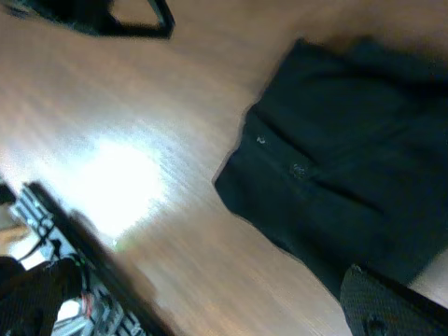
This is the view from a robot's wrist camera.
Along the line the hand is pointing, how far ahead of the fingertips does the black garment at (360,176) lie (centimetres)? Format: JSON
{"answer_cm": 12.9}
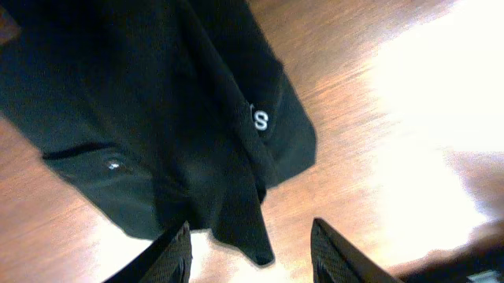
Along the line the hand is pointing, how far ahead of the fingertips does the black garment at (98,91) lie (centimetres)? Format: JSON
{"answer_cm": 6.9}
